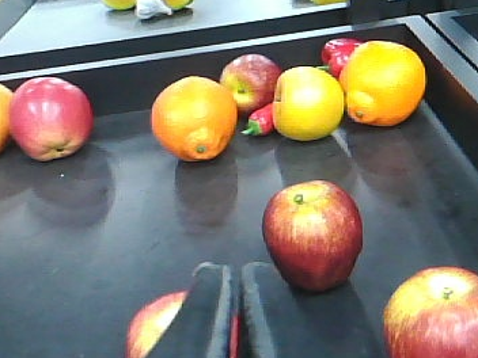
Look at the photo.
Relative to the neighbour apple at <311, 219>, which way is the orange at <193, 114> in the photo: right or left?
left
How should the bright apple at <450, 330> be displaced, using the camera's left/right, up/down and forward/back directions, so that it sits where the neighbour apple at <311, 219> is? In centimetres, please. A rough figure will do.
left by 6 centimeters, then up by 5 centimeters, then forward by 12 centimeters
Which way does the orange at <193, 114> need to move relative to the camera to reach the bright apple at <450, 330>, farther or closer?
closer
Is the orange at <193, 114> less than 5 centimeters in width? Answer yes or no.
no
Robot gripper fingers open to 10 centimeters: is the neighbour apple at <311, 219> too wide to fit between them? Answer yes or no.
no
